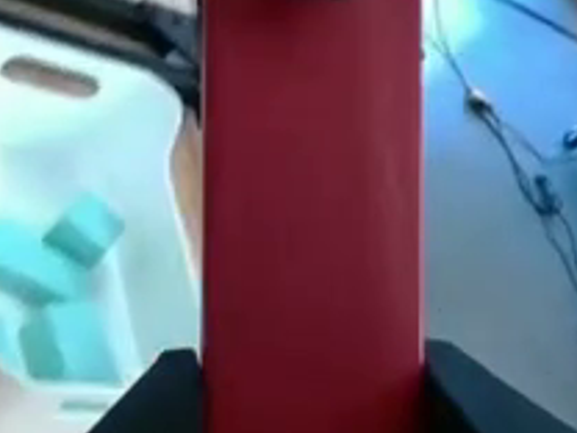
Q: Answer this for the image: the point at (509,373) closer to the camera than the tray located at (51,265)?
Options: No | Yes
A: No
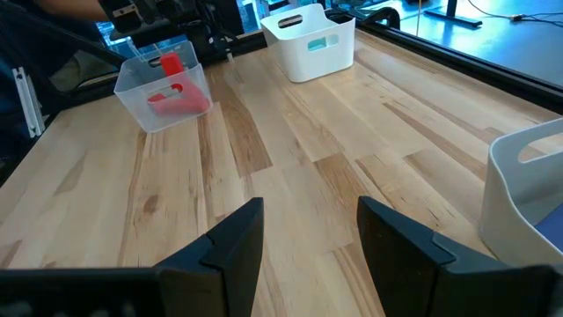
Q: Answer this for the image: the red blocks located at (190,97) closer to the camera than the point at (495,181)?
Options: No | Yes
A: No
